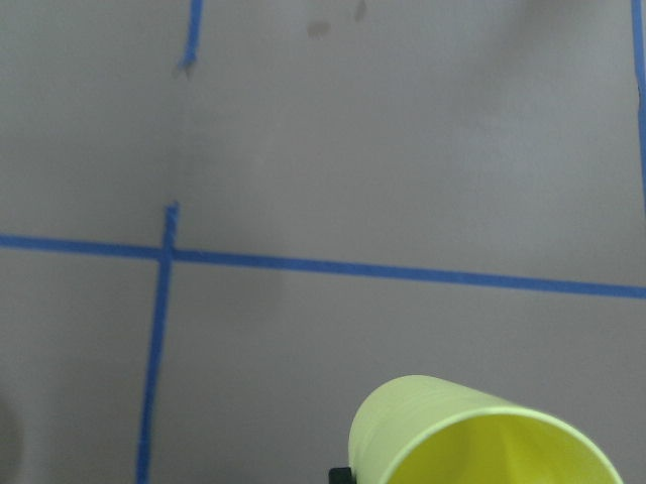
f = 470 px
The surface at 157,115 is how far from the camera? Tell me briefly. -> It's about 0.380 metres away.
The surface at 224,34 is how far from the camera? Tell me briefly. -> It's about 0.395 metres away.
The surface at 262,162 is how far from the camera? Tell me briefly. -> It's about 0.380 metres away.
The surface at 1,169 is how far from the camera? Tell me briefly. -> It's about 0.364 metres away.
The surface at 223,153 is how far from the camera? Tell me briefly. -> It's about 0.379 metres away.
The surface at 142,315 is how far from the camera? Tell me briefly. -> It's about 0.354 metres away.
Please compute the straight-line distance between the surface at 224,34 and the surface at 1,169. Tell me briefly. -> I'd say 0.208 metres.
